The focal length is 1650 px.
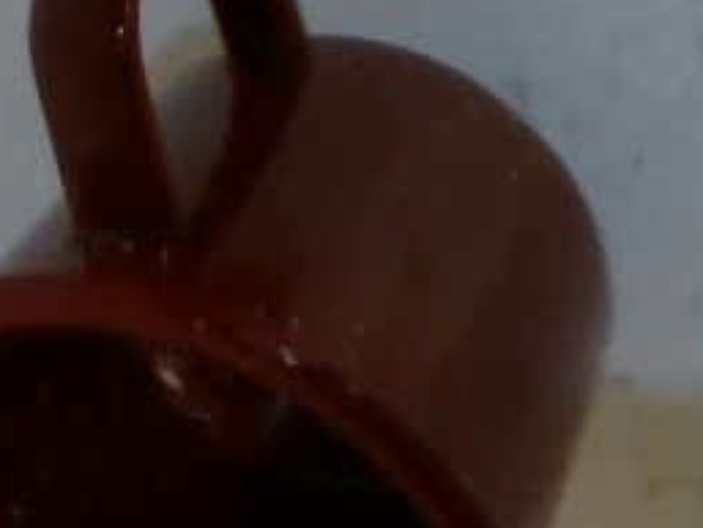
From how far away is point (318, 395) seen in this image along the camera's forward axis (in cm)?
15.5

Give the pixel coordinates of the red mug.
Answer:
(239, 381)

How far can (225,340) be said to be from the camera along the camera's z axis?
154 mm

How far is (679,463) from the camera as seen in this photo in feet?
0.933

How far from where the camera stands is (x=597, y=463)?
28.7cm

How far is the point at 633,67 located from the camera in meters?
0.280
